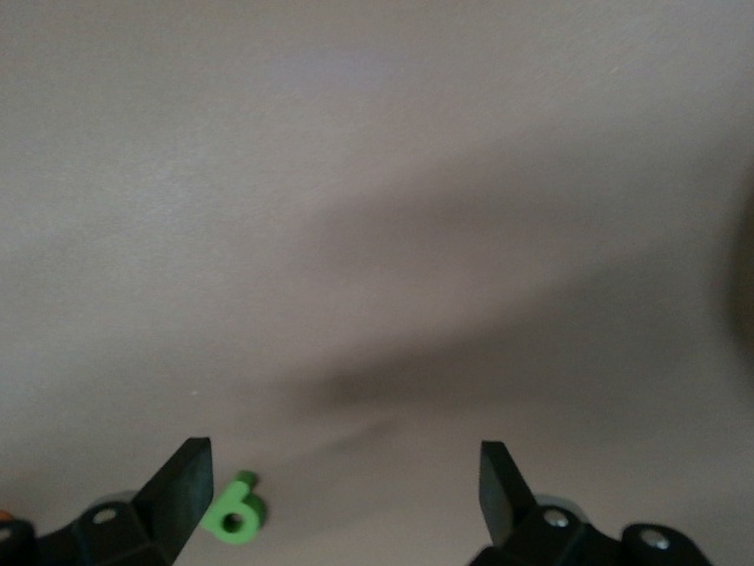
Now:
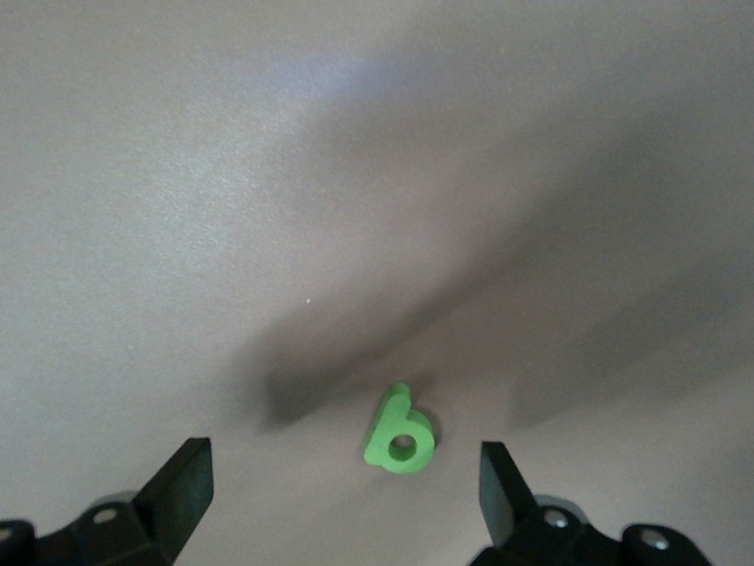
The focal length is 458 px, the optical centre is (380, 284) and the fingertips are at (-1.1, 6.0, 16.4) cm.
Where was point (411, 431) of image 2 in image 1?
[242, 512]
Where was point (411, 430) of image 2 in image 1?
[243, 511]
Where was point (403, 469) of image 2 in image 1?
[228, 539]
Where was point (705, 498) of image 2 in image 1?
out of view
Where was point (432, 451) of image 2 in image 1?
[256, 530]
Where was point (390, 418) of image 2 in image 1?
[228, 497]
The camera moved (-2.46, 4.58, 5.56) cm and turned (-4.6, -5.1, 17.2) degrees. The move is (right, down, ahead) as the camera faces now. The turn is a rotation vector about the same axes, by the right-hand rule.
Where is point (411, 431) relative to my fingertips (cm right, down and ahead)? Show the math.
In image 1: (242, 512)
Lens distortion: small
Corrected for the turn = (242, 512) rotated by (4.6, 5.1, -17.2) degrees = (353, 488)
Parallax in x = 353 - 411 = -58 px
Pixels from centre = 353 - 380 = -27 px
Depth = (focal length · move right - pixels from centre · move ahead) / parallax = (458 · (-2.46) - (-27) · 5.56) / (-58) = (-1126.68 - (-150.12)) / (-58) = -976.56 / (-58) = 16.8 cm
Right of the camera = (x - centre x) · depth / focal length = (411 - 380) · 16.8 / 458 = 1.1 cm
Down from the camera = (y - centre y) · depth / focal length = (431 - 284) · 16.8 / 458 = 5.4 cm
Offset = (right, down, depth) - fingertips = (1.1, 5.4, 16.8) - (-1.1, 6.0, 16.4) = (2.2, -0.6, 0.4) cm
Would the fingertips close on that exact spot? maybe
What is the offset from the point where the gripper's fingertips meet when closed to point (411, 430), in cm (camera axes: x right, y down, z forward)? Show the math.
In image 1: (243, 511)
Lens distortion: small
Corrected for the turn = (243, 511) rotated by (4.6, 5.1, -17.2) degrees = (353, 487)
Parallax in x = 353 - 411 = -58 px
Pixels from centre = 353 - 380 = -27 px
Depth = (focal length · move right - pixels from centre · move ahead) / parallax = (458 · (-2.46) - (-27) · 5.56) / (-58) = (-1126.68 - (-150.12)) / (-58) = -976.56 / (-58) = 16.8 cm
Right of the camera = (x - centre x) · depth / focal length = (411 - 380) · 16.8 / 458 = 1.1 cm
Down from the camera = (y - centre y) · depth / focal length = (430 - 284) · 16.8 / 458 = 5.4 cm
Offset = (right, down, depth) - fingertips = (1.1, 5.4, 16.8) - (-1.1, 6.0, 16.4) = (2.2, -0.6, 0.4) cm
Would the fingertips close on that exact spot? maybe
